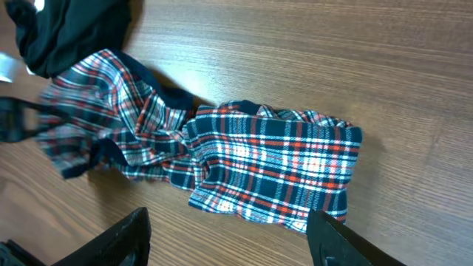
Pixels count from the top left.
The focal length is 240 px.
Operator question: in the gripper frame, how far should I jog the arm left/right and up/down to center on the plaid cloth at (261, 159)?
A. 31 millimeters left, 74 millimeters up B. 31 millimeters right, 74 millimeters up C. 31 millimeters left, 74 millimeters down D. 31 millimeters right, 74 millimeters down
D
